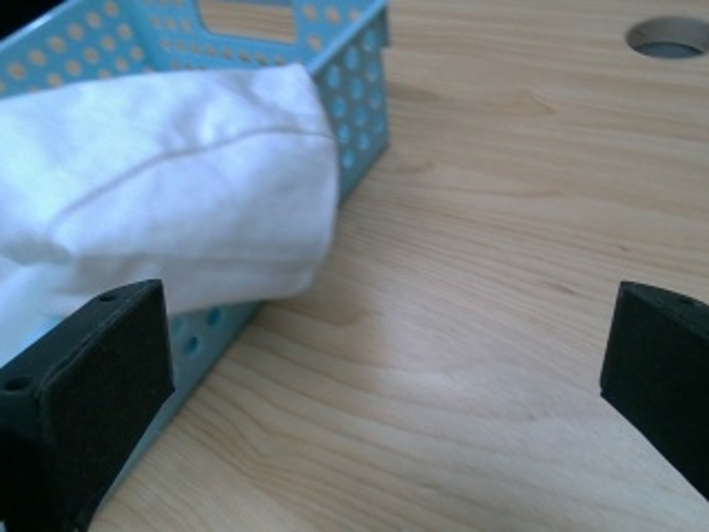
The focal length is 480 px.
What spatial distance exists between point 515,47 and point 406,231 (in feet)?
0.558

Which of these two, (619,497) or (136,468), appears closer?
(619,497)

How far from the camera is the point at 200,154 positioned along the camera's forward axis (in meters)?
0.138

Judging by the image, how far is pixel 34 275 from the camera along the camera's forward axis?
122 mm

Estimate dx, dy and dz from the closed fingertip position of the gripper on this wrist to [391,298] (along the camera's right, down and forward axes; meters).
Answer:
(0.010, 0.008, 0.105)

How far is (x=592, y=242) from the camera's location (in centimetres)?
21.7

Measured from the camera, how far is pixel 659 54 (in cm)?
29.7

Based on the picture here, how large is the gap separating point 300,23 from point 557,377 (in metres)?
0.216

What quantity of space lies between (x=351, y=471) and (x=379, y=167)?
0.163m

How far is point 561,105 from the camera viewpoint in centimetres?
27.6

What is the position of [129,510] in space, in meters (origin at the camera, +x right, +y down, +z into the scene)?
(-0.086, 0.094, 0.181)

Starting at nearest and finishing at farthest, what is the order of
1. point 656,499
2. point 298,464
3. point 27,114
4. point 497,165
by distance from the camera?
point 27,114 → point 656,499 → point 298,464 → point 497,165

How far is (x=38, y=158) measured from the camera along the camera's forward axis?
0.397 ft

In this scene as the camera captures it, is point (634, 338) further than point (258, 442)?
No

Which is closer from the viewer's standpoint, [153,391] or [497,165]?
[153,391]

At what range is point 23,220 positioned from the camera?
115mm

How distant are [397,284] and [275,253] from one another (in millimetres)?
84

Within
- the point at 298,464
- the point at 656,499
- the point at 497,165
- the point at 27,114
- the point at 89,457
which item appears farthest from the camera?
the point at 497,165

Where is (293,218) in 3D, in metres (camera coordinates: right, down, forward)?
(-0.020, -0.015, 0.155)

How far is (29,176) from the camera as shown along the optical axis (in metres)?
0.118

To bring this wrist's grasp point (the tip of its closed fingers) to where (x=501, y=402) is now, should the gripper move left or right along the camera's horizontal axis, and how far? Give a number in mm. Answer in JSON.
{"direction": "right", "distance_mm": 49}

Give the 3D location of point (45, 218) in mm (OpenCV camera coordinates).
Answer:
(-75, -12, 114)

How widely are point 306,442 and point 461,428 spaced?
59 millimetres

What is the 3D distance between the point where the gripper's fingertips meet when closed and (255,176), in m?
0.059

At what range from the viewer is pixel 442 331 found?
0.668 ft

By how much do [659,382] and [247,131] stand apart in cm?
12.5

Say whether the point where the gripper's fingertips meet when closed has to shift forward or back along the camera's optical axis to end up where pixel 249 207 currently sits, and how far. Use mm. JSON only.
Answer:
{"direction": "forward", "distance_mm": 30}
